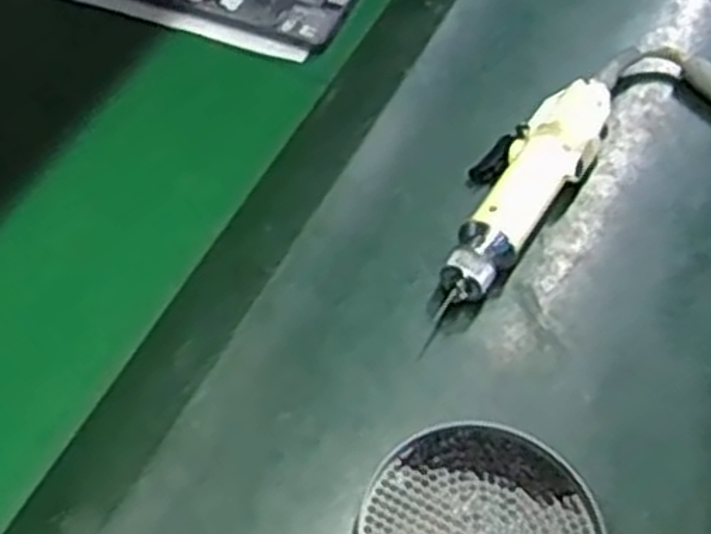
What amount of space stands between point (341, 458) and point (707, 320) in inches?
8.76

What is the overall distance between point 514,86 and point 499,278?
153 millimetres

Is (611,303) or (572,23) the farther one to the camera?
(572,23)

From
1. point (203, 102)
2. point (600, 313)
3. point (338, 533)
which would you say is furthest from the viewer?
point (203, 102)

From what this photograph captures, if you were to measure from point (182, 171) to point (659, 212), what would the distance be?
0.292 meters

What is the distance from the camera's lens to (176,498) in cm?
49.2

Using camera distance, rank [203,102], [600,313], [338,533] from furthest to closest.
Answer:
[203,102]
[600,313]
[338,533]

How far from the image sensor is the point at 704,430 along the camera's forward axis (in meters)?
0.538

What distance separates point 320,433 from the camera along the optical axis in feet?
1.693

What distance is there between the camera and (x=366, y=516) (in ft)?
1.595

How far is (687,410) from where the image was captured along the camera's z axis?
54.4 cm

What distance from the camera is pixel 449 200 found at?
1.981 feet

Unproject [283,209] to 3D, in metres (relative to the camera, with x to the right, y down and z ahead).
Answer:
(-0.042, -0.034, 0.586)

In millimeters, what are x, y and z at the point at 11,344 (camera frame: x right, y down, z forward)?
(-190, 43, 553)

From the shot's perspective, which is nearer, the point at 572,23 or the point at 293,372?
the point at 293,372

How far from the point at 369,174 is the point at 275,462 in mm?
192

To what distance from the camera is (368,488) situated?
0.498 meters

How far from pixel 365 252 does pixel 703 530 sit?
0.740 feet

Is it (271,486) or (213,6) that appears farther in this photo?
(213,6)

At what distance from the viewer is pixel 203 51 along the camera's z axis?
67.8 centimetres

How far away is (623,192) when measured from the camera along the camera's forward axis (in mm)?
618

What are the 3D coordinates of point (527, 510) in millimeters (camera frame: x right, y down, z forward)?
(82, 116, 493)

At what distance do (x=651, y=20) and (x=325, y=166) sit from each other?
26.9 cm
